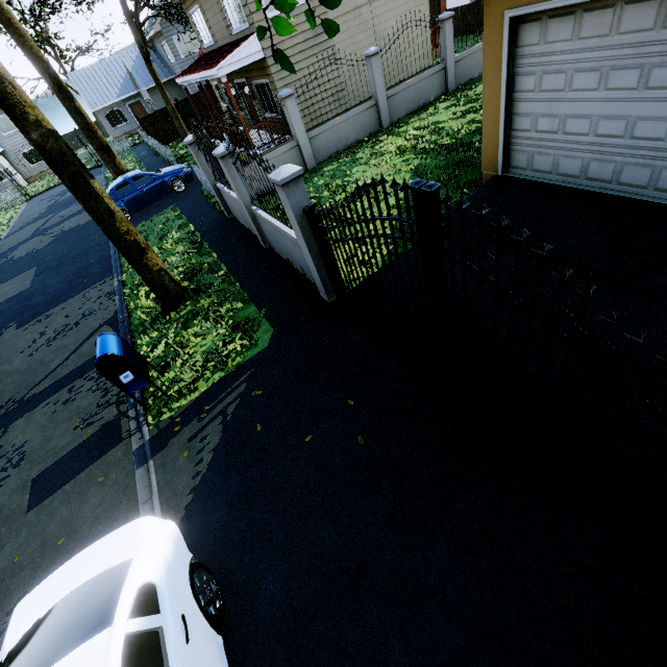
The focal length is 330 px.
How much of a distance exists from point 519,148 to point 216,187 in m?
8.49

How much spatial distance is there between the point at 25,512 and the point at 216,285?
5402mm

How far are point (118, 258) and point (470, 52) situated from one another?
608 inches

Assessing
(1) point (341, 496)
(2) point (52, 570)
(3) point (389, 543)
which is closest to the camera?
(3) point (389, 543)

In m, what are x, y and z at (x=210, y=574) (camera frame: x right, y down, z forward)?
(-1.38, 2.69, 3.72)

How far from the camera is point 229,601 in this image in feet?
11.9

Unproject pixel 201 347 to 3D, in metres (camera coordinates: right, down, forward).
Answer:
(-2.71, 0.29, 6.85)

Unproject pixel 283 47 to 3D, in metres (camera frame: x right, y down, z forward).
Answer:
(-1.87, -10.82, 12.62)

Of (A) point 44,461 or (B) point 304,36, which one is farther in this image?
(B) point 304,36

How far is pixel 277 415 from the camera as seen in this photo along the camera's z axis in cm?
505

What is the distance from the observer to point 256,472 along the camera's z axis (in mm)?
4523

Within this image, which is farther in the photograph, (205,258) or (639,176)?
(205,258)

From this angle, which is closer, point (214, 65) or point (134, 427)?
point (134, 427)

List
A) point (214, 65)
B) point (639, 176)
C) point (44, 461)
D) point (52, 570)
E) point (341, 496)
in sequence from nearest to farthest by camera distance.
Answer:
point (341, 496), point (52, 570), point (639, 176), point (44, 461), point (214, 65)

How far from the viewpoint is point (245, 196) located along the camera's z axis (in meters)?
8.00

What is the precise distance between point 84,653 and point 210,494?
2086 millimetres

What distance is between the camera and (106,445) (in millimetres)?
5844

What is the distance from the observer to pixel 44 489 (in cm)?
556

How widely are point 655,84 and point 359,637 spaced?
7.37m

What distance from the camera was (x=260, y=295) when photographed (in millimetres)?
7438

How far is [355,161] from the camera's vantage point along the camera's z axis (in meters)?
11.1

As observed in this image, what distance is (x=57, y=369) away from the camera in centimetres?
807

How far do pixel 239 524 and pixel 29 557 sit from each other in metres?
3.33
